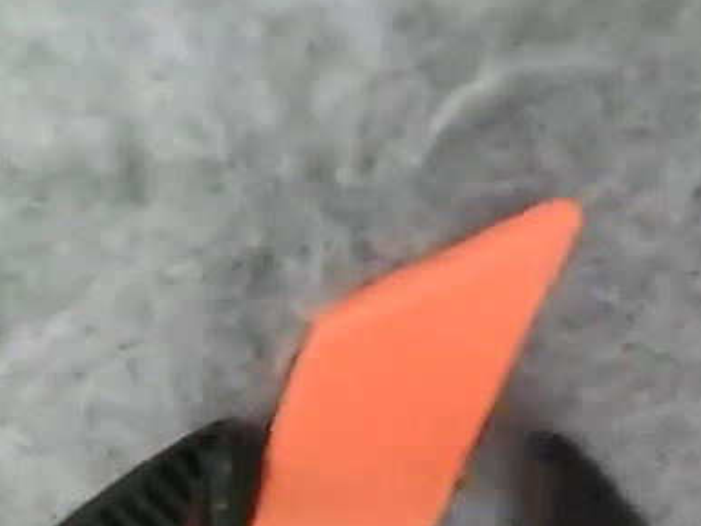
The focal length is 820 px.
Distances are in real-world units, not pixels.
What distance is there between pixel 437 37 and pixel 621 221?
0.034 m

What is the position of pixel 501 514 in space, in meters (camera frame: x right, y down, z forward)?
(0.022, 0.038, 0.122)

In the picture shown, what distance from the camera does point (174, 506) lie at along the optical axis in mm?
100

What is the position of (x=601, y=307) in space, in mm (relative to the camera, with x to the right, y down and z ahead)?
(34, 6, 114)

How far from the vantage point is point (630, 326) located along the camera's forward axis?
115 mm

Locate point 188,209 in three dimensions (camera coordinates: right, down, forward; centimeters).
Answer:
(-2.1, -0.7, 10.7)

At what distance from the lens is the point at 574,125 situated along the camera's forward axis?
0.107m

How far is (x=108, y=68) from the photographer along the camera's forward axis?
4.04 inches

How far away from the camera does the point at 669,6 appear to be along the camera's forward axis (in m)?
0.104

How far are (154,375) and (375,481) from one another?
0.034 meters

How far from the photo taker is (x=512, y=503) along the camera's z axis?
0.389 ft

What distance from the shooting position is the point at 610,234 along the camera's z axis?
0.111 meters

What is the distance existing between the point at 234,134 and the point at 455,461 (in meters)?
0.053

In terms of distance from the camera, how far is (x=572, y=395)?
118 millimetres

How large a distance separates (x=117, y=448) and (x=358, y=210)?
4.9 cm

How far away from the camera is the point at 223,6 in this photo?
0.101 m

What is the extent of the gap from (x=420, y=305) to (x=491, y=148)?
0.86 inches
